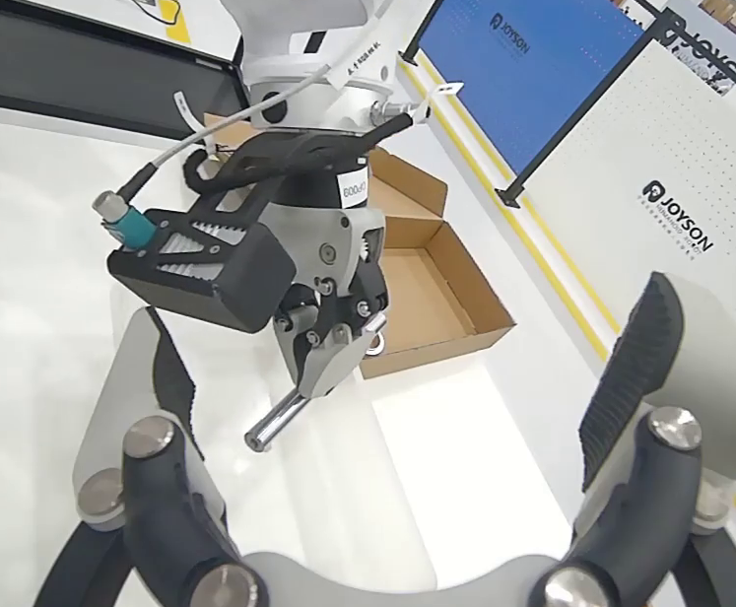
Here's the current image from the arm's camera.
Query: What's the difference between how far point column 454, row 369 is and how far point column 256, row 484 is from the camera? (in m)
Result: 0.199
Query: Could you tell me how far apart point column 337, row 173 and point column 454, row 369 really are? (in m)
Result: 0.442
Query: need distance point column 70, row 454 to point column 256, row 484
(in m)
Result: 0.143
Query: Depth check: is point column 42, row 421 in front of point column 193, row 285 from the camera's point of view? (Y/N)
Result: N
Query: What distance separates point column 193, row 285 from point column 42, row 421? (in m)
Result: 0.288
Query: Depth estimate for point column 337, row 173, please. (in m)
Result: 0.249
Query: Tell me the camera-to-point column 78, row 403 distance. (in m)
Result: 0.414
